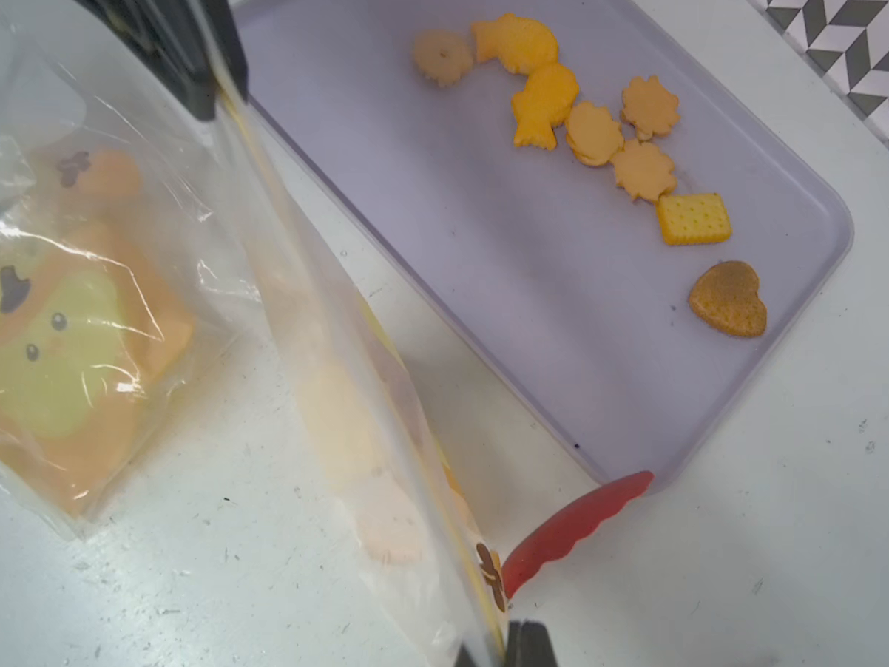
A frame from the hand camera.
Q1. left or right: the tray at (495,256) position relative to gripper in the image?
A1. right

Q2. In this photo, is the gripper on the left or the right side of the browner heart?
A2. left

